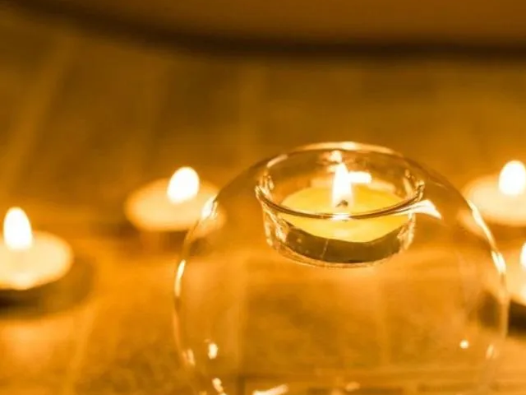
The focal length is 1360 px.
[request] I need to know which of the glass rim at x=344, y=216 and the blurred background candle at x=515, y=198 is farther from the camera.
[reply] the blurred background candle
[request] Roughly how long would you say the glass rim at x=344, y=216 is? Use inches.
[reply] approximately 1.6 inches
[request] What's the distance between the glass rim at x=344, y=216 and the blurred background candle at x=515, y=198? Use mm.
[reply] approximately 170 millimeters
